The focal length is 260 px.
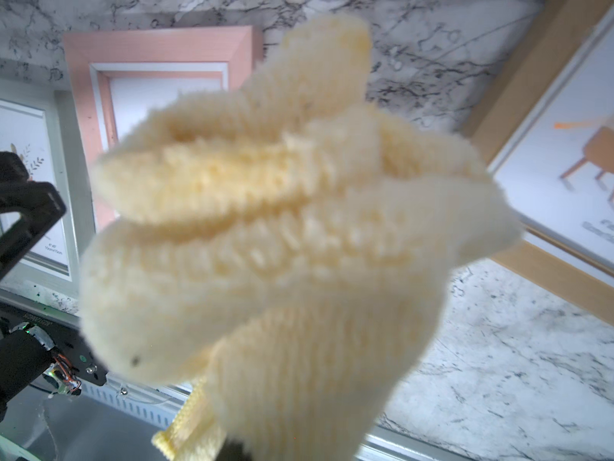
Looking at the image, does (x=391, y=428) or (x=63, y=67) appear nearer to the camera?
(x=63, y=67)

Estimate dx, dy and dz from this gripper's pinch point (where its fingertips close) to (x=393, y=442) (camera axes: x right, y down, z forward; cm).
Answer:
(9.0, 13.8, 16.3)

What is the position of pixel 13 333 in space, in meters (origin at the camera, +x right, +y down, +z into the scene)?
(-0.372, 0.122, 0.289)

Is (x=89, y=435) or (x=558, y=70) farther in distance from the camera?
(x=89, y=435)

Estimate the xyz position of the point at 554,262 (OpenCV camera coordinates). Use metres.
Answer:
(0.142, 0.017, 0.167)

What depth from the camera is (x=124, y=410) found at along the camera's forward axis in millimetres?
330

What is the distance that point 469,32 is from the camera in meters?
0.153

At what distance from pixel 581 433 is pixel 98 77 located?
1.443ft

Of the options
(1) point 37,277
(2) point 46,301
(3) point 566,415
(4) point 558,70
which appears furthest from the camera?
(2) point 46,301

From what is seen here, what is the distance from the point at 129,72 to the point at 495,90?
232 mm

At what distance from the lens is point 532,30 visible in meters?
0.143

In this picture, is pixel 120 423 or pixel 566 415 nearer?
pixel 566 415

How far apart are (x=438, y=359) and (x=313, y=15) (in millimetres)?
250

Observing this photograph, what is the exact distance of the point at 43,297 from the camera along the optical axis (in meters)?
0.296

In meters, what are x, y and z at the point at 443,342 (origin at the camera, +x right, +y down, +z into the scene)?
(0.105, 0.082, 0.218)

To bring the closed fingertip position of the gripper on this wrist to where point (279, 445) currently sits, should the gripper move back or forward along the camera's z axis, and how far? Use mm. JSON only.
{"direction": "back", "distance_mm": 41}

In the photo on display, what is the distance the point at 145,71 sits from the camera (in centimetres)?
17.0

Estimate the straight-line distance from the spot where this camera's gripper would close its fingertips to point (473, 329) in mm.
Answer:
176

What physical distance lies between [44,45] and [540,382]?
458mm

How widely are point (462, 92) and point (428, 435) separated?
264 mm

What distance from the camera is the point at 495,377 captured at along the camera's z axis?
0.219 meters

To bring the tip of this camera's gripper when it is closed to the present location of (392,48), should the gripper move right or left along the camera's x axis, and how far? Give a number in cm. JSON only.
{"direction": "right", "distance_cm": 6.0}

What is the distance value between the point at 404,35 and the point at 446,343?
0.673ft

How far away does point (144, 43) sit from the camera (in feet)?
0.529

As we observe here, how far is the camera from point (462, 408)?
0.234m

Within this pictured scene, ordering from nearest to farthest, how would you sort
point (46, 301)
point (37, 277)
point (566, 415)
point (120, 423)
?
point (566, 415) < point (37, 277) < point (46, 301) < point (120, 423)

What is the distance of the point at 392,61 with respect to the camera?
162 millimetres
